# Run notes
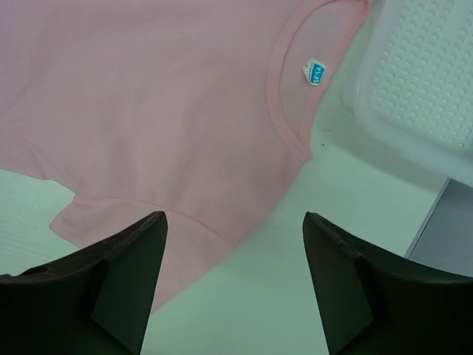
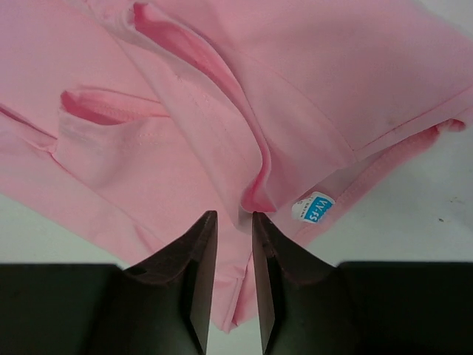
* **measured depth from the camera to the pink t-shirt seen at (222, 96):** 0.167 m.
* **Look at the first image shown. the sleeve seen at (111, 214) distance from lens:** 0.310 m.
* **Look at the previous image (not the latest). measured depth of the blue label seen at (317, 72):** 0.312 m.
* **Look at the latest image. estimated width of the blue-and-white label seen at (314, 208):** 0.026 m.
